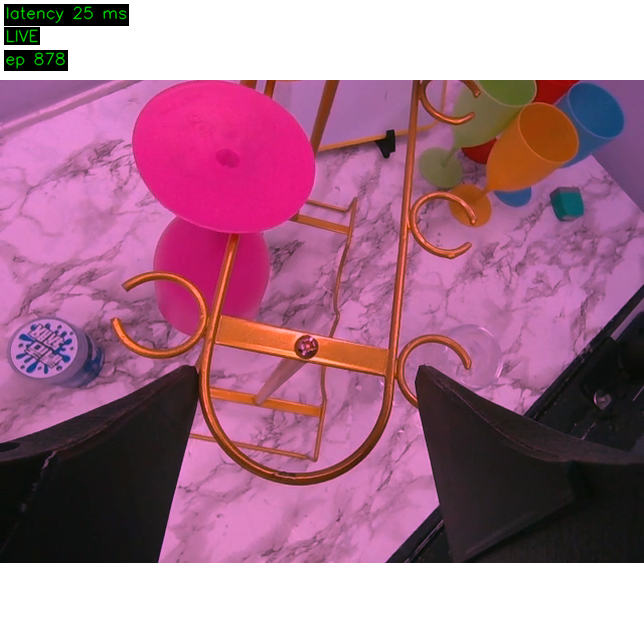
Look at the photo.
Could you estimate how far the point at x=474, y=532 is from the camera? 9 centimetres
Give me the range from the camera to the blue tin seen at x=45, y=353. 38 centimetres
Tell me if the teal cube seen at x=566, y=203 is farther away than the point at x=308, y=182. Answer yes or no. yes
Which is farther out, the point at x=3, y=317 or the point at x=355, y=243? the point at x=355, y=243
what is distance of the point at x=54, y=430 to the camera 9 centimetres
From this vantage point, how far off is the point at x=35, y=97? 51 centimetres
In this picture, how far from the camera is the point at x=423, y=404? 14 centimetres
